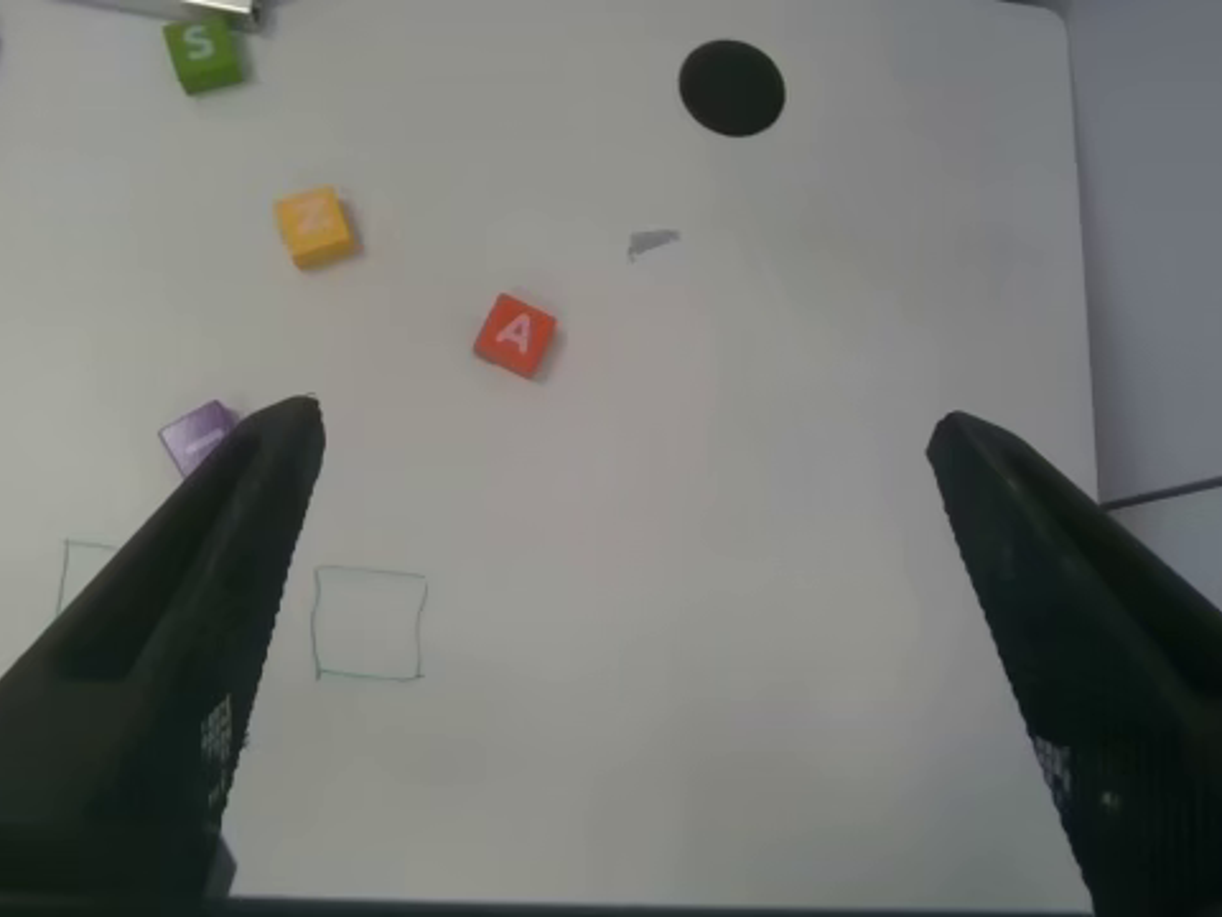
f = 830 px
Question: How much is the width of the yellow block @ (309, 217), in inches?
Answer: 1.2 in.

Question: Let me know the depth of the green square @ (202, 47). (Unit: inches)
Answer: 15.8 in.

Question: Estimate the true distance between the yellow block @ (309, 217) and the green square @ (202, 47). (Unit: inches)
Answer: 4.1 in.

